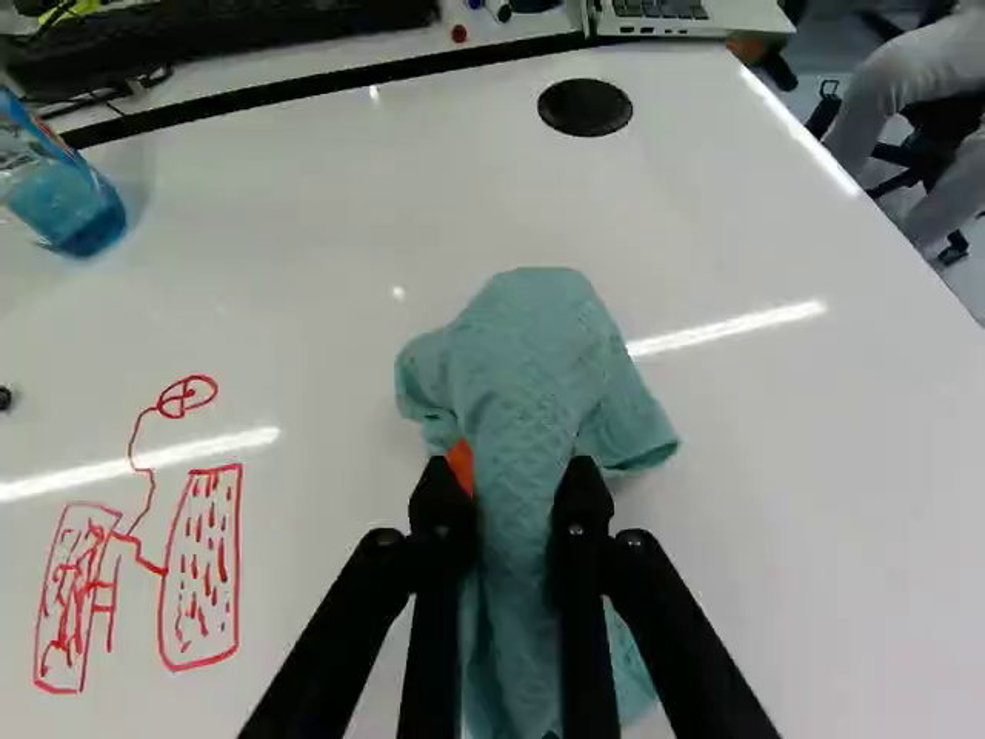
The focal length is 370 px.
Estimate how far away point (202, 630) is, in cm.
18.2
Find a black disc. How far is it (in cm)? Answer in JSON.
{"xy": [587, 108], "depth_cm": 34.9}
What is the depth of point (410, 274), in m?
0.274
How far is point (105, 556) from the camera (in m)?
0.196
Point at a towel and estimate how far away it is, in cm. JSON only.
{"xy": [528, 377], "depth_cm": 12.7}
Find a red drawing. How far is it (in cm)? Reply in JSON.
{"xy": [196, 570], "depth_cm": 19.4}
